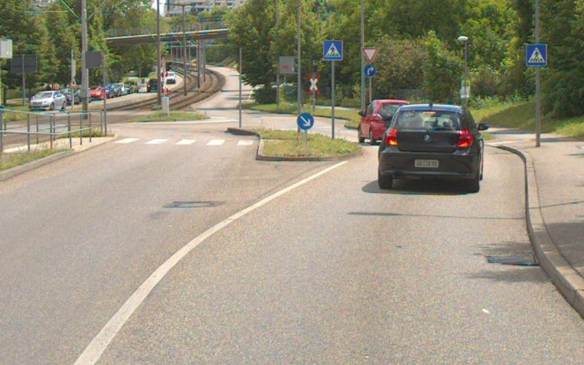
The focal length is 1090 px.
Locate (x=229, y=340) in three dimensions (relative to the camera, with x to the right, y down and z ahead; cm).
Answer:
(-40, 97, 717)

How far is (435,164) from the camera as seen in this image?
17622 millimetres

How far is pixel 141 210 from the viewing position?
49.0 ft

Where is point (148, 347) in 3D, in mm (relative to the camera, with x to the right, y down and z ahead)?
(-897, 983, 6941)

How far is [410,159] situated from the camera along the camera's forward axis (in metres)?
17.5

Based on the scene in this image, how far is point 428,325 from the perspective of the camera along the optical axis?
7.70 m

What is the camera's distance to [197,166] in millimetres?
24062

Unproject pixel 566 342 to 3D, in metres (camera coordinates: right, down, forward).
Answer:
(1.79, 1.00, 7.21)

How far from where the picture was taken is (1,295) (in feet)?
28.7

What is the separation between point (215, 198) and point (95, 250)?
218 inches

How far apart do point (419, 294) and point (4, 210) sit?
25.5 ft

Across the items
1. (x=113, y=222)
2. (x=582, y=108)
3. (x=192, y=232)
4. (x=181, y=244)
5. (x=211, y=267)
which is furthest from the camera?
(x=582, y=108)

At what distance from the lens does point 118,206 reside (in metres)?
15.4

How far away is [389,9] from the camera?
77.2 metres

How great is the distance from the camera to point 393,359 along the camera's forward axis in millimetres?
6780

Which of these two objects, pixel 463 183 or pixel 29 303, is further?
pixel 463 183

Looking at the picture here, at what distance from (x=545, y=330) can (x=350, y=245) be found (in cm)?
429

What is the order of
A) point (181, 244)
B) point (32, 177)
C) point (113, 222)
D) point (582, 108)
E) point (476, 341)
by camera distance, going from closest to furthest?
point (476, 341) < point (181, 244) < point (113, 222) < point (32, 177) < point (582, 108)

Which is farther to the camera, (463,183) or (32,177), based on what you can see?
(32,177)

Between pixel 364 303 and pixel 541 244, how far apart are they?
374cm

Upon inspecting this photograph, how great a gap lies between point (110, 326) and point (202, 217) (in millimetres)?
6402

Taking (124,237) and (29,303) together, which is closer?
(29,303)

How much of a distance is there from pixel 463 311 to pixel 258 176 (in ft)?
42.9
